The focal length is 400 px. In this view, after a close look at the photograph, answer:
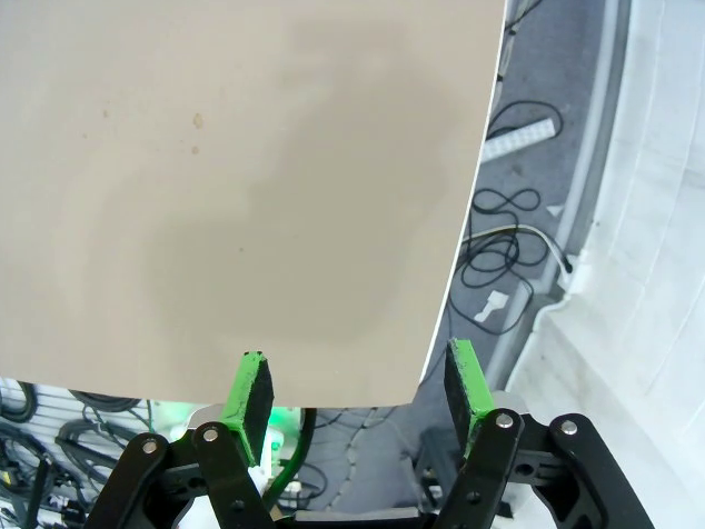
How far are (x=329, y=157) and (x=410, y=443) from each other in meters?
1.79

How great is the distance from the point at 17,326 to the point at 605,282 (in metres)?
1.56

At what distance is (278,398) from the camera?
0.40 m

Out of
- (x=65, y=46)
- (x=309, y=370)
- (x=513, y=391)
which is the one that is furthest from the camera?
(x=513, y=391)

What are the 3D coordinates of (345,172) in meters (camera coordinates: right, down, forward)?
(-0.006, -0.071, 0.306)

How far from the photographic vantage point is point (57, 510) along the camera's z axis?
0.58 meters

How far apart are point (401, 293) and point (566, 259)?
131.1 cm

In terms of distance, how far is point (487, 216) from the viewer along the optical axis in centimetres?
140.8

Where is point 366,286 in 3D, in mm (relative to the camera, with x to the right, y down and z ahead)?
(12, 19, 354)

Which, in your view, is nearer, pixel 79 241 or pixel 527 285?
pixel 79 241

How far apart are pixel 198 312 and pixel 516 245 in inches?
54.49

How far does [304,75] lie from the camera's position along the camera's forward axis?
0.881 ft

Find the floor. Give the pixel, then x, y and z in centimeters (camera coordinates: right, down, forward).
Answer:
(520,175), at (60.7, -32.5, 134.7)

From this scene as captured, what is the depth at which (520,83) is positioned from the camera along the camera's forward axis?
1181mm

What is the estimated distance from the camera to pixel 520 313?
161.8cm

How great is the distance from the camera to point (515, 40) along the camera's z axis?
1104mm

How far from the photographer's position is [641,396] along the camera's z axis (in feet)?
3.29

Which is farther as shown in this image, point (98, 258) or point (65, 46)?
point (98, 258)
